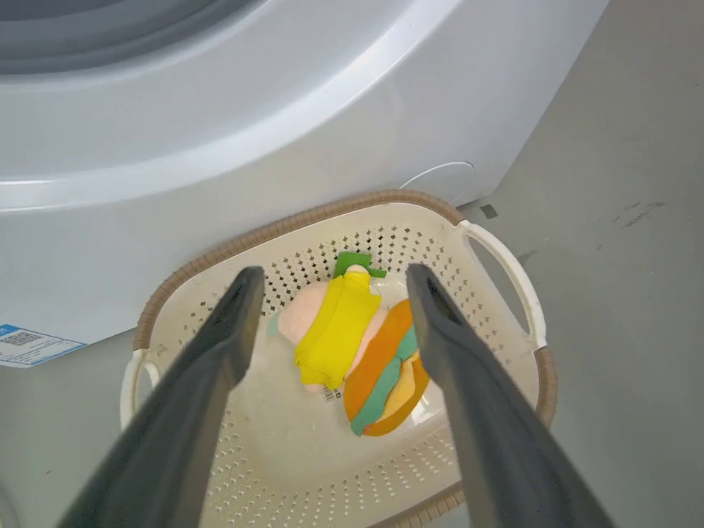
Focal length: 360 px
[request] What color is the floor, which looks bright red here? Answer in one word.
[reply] Gray
[request] How far does the plush laundry at (x=355, y=345) lie from the point of view of this shot? Answer in a sentence.
[reply] The z-distance from the camera to the plush laundry at (x=355, y=345) is 13.6 inches.
[request] Farther one, the spot at (x=688, y=248) or the spot at (x=66, y=39)? Answer in a sentence.
[reply] Between the spot at (x=688, y=248) and the spot at (x=66, y=39), the one lying at greater depth is the spot at (x=688, y=248).
[request] please estimate depth for the spot at (x=340, y=33)
Answer in a sentence.
[reply] The camera is separated from the spot at (x=340, y=33) by 8.1 inches.
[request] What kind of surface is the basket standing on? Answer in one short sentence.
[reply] It is standing on a smooth gray floor.
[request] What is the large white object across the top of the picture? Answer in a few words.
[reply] A front-loading washing machine, it appears
